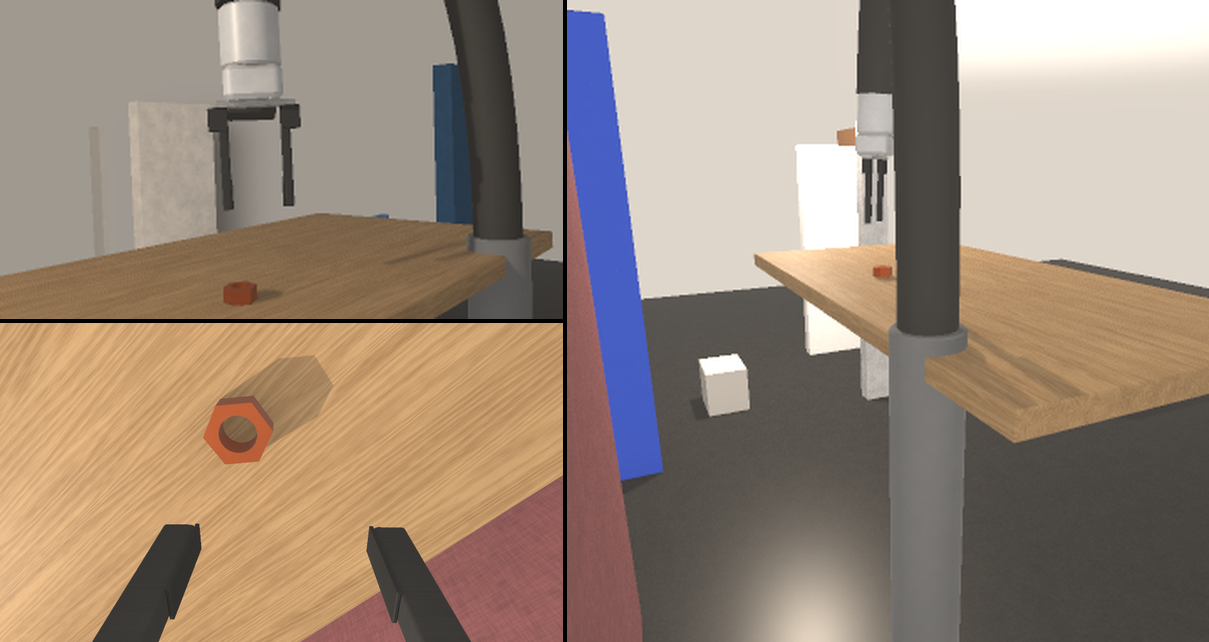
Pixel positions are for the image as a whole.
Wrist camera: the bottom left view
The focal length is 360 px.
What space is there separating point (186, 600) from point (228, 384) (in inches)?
6.15

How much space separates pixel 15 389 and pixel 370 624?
0.701 metres

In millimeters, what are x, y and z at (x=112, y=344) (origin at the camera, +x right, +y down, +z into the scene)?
(-87, -71, 188)

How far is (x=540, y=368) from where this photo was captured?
0.193m

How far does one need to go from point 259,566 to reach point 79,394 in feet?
0.491

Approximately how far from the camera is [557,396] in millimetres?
200

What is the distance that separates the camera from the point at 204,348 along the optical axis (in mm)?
189

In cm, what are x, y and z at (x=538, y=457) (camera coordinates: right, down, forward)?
(15.2, -1.5, 21.5)

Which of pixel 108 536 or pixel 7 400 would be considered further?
pixel 108 536

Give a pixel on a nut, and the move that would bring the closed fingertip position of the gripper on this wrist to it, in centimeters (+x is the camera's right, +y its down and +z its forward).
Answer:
(233,447), offset (-2.7, -3.7, 8.3)

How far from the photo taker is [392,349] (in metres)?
0.189

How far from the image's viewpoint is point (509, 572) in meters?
0.599

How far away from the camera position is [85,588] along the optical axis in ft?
0.838

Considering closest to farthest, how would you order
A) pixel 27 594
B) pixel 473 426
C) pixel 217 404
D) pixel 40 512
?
pixel 217 404 → pixel 473 426 → pixel 40 512 → pixel 27 594

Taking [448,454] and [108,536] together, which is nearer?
[448,454]

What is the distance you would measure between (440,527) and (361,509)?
5.4 centimetres

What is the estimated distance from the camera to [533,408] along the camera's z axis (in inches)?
7.98

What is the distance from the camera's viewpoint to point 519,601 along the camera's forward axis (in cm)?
55.3
